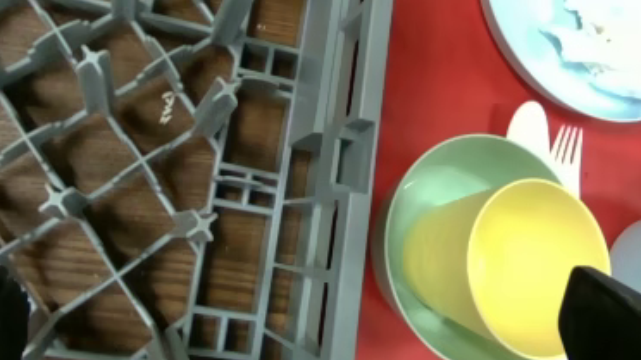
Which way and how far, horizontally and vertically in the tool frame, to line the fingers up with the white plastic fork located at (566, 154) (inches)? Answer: It's 6.9 in to the right and 4.7 in down in the gripper's frame.
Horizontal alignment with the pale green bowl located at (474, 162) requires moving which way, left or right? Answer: Right, no doubt.
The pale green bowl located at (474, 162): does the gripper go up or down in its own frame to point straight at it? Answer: In the gripper frame, the vertical direction toward the pale green bowl located at (474, 162) is down.
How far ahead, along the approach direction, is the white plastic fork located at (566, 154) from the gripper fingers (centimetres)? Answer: Still 23.7 cm.
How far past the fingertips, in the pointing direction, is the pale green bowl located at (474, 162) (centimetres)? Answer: 19.2 cm forward.
